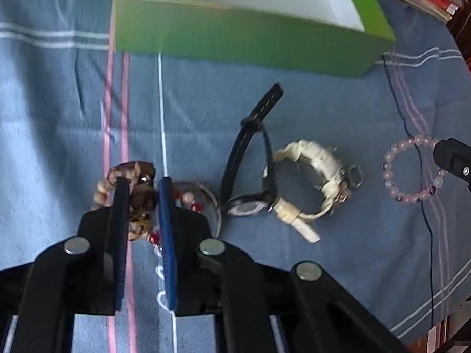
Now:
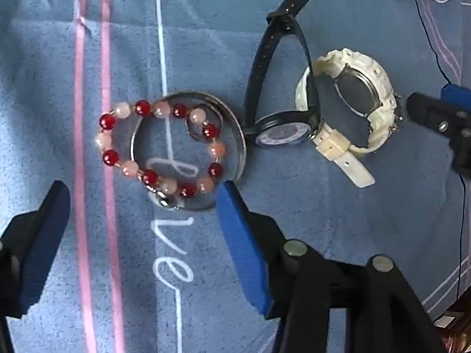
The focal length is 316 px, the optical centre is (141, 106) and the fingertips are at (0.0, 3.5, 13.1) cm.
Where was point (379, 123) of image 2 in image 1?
[328, 194]
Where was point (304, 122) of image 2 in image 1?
[261, 200]
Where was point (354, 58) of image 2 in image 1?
[307, 148]
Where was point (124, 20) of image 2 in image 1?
[137, 128]
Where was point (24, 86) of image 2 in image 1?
[69, 177]
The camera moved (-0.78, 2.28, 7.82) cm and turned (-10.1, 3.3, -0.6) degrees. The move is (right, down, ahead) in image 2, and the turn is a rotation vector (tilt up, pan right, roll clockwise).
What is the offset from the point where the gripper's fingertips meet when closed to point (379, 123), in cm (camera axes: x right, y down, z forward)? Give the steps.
Same point in image 1: (328, 194)
Lens distortion: too large to triangulate
Depth by eye ≈ 14.5 cm
Right of the camera ≈ 13.8 cm
Down from the camera ≈ 1.0 cm
From the fingertips = (right, down, depth) - fingertips = (13.8, 1.0, 14.5) - (0.0, 3.5, 13.1) = (13.8, -2.5, 1.4) cm
Between the fingers? no
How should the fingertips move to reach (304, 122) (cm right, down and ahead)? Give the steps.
Same point in image 1: (261, 200)
Lens distortion: significant, but it mostly cancels in the depth
Corrected for the turn = (261, 200) rotated by (10.1, -3.3, 0.6) degrees = (236, 142)
Shift in x = 236 - 304 = -68 px
Pixels from centre = 236 - 141 = 95 px
Depth = (focal length · move right - pixels from centre · move ahead) / shift = (316 · (-0.78) - 95 · 7.82) / (-68) = (-246.48 - 742.9) / (-68) = -989.38 / (-68) = 14.5 cm
Right of the camera ≈ 8.2 cm
Down from the camera ≈ 0.8 cm
From the fingertips = (right, down, depth) - fingertips = (8.2, 0.8, 14.5) - (0.0, 3.5, 13.1) = (8.2, -2.7, 1.4) cm
Between the fingers? no
